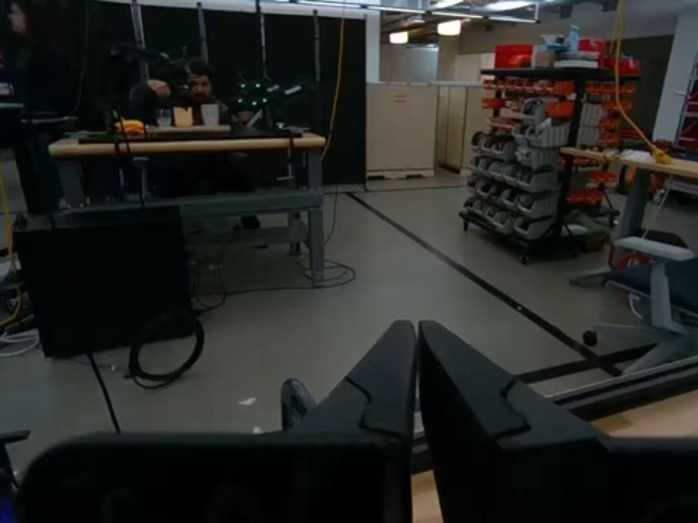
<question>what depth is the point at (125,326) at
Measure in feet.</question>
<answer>7.1</answer>
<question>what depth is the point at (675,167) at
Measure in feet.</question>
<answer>6.7</answer>
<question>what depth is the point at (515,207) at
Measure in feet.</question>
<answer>10.2</answer>
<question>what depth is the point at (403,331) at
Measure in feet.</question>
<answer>0.3</answer>
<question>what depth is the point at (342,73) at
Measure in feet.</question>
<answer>14.9</answer>
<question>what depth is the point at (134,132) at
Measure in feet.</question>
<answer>8.0</answer>
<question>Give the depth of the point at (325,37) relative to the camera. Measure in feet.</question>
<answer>13.9</answer>
